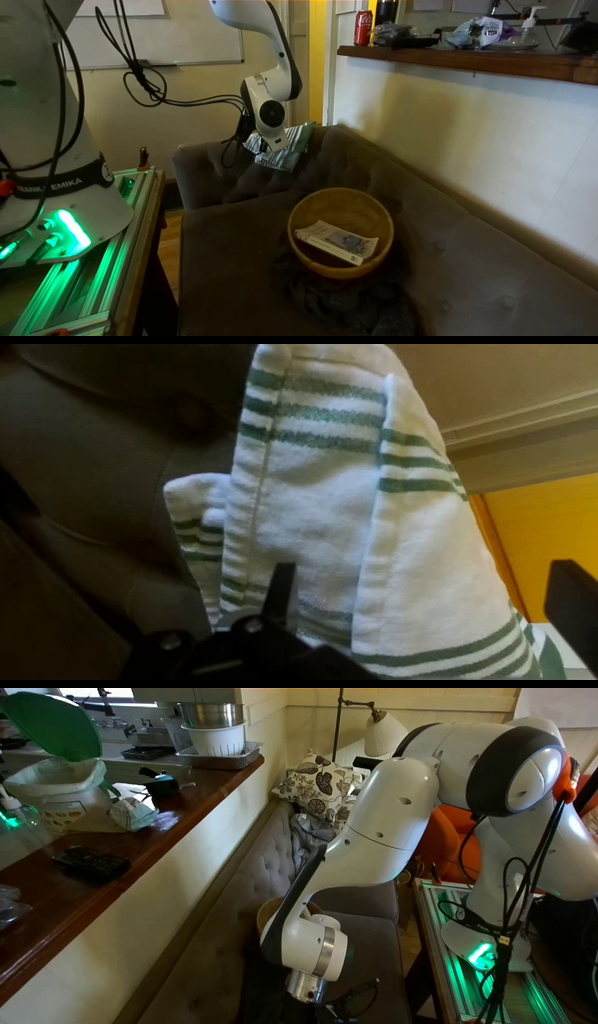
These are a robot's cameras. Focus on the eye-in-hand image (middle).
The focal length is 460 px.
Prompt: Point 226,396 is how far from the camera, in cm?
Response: Roughly 22.1 cm from the viewpoint.

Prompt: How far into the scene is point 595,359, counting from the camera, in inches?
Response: Estimated at 47.8 in.

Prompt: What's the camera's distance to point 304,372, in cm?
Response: Its depth is about 19.7 cm.

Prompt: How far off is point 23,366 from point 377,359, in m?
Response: roughly 0.177 m

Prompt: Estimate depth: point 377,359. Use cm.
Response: Maybe 20.6 cm.

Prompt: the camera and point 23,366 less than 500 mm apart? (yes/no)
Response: yes

